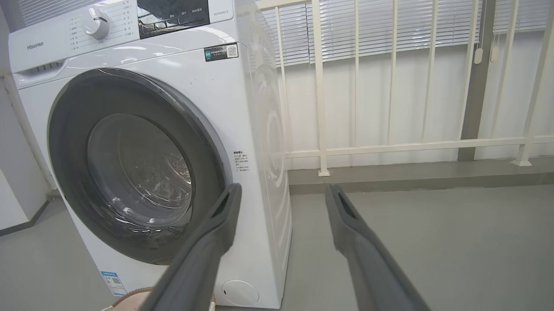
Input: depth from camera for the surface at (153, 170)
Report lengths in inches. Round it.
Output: 21
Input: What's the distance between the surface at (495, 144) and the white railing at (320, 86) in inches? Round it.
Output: 41
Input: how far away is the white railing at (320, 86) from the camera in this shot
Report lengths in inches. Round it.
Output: 43
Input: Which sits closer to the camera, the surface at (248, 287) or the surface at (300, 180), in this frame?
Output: surface at (248, 287)
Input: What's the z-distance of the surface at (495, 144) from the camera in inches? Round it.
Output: 44
